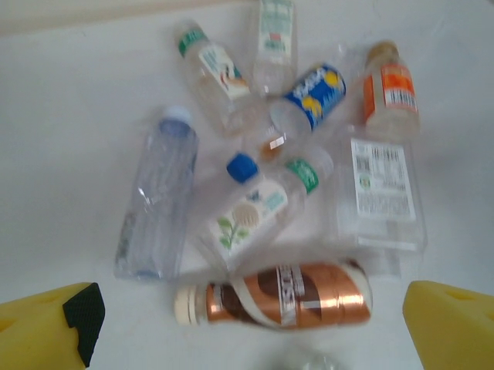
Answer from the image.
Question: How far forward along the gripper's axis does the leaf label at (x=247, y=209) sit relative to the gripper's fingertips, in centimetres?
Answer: Moving straight along its axis, the tool tip reaches the level of the leaf label at (x=247, y=209) after 16.2 cm.

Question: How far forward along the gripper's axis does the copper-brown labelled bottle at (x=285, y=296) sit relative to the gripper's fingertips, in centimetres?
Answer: Moving straight along its axis, the tool tip reaches the level of the copper-brown labelled bottle at (x=285, y=296) after 11.0 cm.

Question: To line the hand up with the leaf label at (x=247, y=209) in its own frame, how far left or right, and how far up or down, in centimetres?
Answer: The in-plane displacement from the gripper axis to the leaf label at (x=247, y=209) amounts to 0.3 cm to the left and 6.3 cm down.

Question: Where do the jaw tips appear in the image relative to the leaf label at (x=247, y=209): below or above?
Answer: The jaw tips appear below the leaf label at (x=247, y=209) in the image.

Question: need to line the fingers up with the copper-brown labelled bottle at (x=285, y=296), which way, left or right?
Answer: Measured against the claw, the copper-brown labelled bottle at (x=285, y=296) lies right.

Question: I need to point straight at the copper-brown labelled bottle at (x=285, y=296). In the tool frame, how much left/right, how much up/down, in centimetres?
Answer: Aligning the claw with the copper-brown labelled bottle at (x=285, y=296) in the gripper frame takes 2.8 cm to the right and 11.3 cm down.

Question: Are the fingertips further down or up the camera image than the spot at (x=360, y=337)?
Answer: The fingertips are further up in the camera image.

